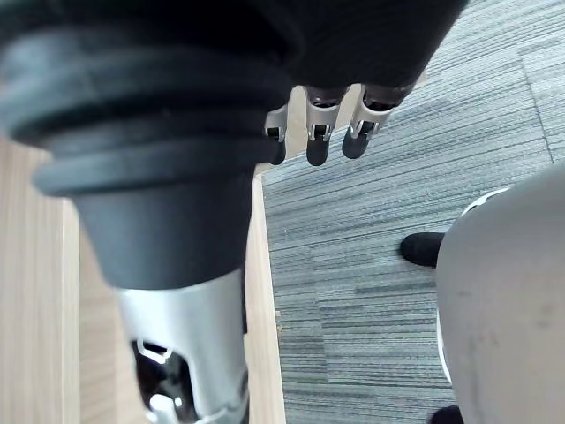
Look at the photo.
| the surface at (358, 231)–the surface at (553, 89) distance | 0.447 metres |
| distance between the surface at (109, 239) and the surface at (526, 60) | 0.762 metres |
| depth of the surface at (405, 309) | 0.545 metres |
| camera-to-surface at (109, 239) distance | 0.057 metres |
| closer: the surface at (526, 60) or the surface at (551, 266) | The surface at (551, 266) |
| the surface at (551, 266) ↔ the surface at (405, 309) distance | 0.482 metres |
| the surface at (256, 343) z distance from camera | 0.624 metres |
